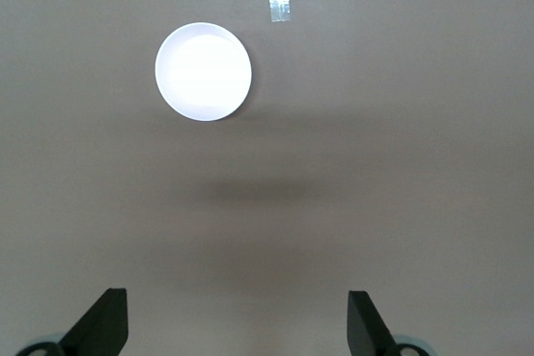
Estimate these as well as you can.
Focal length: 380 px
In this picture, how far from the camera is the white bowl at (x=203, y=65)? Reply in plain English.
In camera coordinates, the white bowl at (x=203, y=65) has a depth of 19.3 in.
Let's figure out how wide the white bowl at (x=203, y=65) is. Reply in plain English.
The white bowl at (x=203, y=65) measures 4.8 in across.
